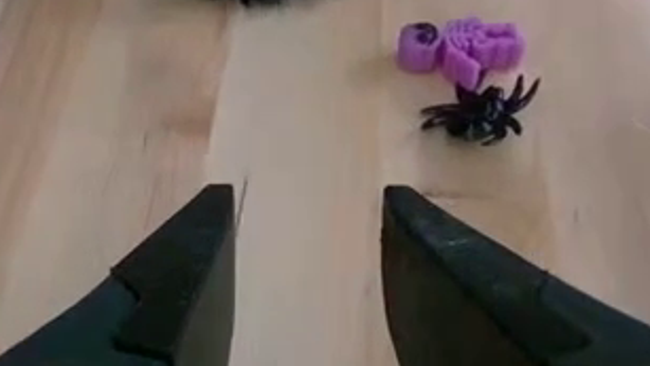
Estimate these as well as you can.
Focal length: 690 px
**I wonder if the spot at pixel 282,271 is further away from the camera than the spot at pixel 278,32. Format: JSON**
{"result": false}

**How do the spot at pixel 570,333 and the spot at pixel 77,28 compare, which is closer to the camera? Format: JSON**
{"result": "spot at pixel 570,333"}

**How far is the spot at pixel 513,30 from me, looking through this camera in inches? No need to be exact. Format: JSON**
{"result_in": 8}

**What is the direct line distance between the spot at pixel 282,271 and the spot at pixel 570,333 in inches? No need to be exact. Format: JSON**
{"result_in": 4}

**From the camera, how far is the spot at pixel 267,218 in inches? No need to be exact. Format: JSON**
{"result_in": 7}

